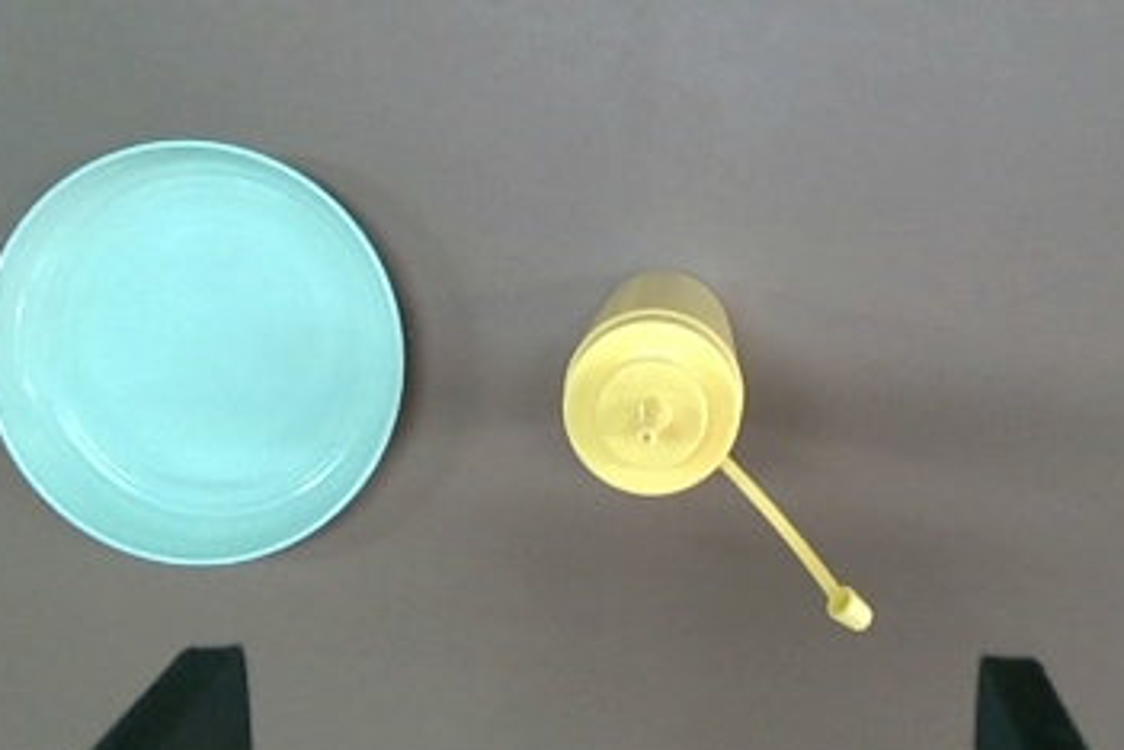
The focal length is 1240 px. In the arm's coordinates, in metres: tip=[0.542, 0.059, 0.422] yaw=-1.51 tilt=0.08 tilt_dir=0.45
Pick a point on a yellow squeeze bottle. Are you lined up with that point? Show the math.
Yellow squeeze bottle: at (651, 389)
Going straight down, the gripper lands at: (690, 379)
Offset right in the picture ≈ -0.012 m
Offset up in the picture ≈ -0.003 m
Picture right, in the arm's axes = (cos(yaw), sin(yaw)) = (cos(-1.51), sin(-1.51)) = (0.061, -0.998)
Picture up, in the arm's axes = (-sin(yaw), cos(yaw)) = (0.998, 0.061)
Move = offset right × picture right + offset up × picture up = -0.012 × (0.061, -0.998) + (-0.003) × (0.998, 0.061) = (-0.004, 0.012) m
Target = tip + move = (0.542, 0.059) + (-0.004, 0.012) = (0.538, 0.071) m
Distance to move = √((-0.004)² + 0.012²) = 0.013 m
Lined up (within 0.02 m)? 0.013 < 0.02, so yes
